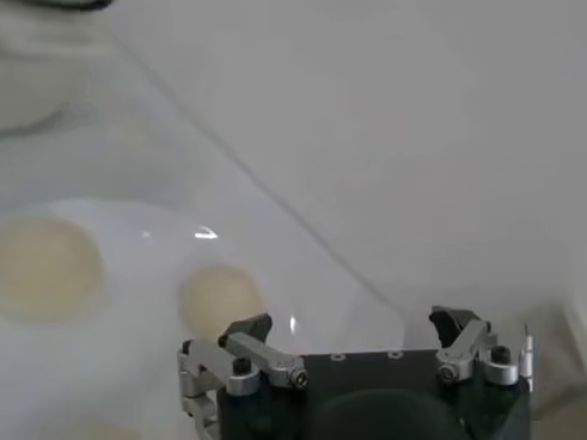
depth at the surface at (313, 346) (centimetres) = 46.6
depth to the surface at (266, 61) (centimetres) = 56.8
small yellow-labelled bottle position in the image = no small yellow-labelled bottle visible
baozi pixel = (219, 299)
